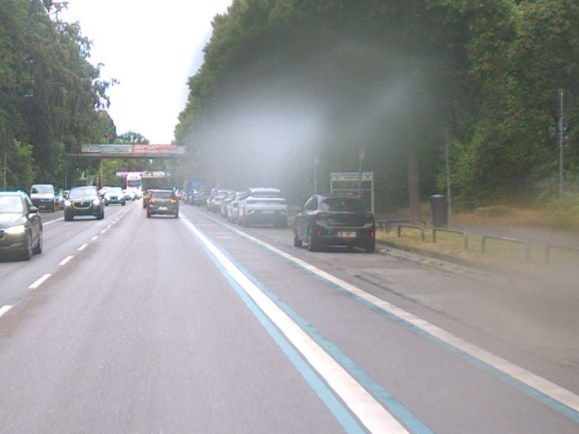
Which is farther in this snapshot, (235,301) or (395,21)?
(395,21)

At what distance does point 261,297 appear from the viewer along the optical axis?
1821 centimetres

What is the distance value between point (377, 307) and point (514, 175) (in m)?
33.1

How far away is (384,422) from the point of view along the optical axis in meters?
8.40

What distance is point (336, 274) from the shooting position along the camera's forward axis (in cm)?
2348

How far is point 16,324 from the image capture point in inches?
537

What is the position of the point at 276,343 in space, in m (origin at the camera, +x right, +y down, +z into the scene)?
(-0.14, 1.22, 12.58)

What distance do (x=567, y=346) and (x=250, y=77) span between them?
44.5 metres

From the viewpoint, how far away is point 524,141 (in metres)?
49.0

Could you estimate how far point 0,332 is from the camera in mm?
12736

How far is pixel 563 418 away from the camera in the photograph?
873 cm

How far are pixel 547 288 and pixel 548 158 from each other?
26.3 m

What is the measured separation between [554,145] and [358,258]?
18.7m

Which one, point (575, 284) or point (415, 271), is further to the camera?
point (415, 271)

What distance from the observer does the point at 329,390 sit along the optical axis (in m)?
9.82

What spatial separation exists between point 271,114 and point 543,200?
22.0 metres

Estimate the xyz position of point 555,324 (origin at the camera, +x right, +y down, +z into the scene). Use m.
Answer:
(3.18, 1.23, 15.18)

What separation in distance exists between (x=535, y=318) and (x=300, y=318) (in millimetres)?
3085

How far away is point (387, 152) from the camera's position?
71442 mm

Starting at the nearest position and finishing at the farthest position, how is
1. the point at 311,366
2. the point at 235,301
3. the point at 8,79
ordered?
the point at 311,366 → the point at 235,301 → the point at 8,79

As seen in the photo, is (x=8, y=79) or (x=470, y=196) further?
(x=8, y=79)

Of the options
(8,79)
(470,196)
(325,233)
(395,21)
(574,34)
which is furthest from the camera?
(8,79)

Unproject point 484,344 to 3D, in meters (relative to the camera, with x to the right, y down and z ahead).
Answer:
(2.03, 1.26, 13.13)
